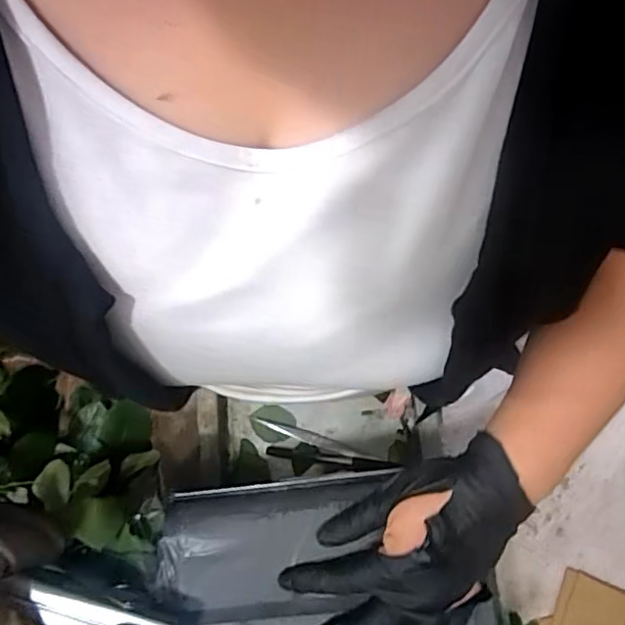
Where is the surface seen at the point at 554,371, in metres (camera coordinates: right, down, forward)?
(0.139, 0.034, 0.319)

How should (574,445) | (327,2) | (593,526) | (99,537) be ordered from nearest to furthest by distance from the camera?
(327,2)
(574,445)
(99,537)
(593,526)

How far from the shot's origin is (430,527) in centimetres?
31.3

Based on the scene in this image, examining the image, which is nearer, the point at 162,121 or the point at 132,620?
the point at 162,121

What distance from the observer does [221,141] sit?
8.25 inches

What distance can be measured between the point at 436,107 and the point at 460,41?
0.021m

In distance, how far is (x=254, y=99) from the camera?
0.676 ft

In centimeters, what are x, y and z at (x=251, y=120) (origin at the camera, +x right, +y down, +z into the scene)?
(-2.1, -6.7, 20.9)

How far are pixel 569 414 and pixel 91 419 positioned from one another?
445 mm

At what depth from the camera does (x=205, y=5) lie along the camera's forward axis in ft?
0.637

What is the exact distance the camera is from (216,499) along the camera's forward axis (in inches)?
15.09

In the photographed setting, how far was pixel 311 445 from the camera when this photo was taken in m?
0.548

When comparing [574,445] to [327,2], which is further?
[574,445]

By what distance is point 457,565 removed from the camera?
0.316 m

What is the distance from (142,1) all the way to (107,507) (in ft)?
1.016

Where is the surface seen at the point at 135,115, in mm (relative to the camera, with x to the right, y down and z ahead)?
(-58, -65, 202)

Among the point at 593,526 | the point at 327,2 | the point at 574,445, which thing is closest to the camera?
the point at 327,2

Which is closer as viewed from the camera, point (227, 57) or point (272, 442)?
point (227, 57)

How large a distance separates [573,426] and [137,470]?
30.6 cm

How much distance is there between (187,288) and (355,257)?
0.064m

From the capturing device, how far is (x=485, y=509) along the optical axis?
0.316 meters

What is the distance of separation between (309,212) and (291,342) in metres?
0.056

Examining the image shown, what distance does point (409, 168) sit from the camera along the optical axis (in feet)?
0.648
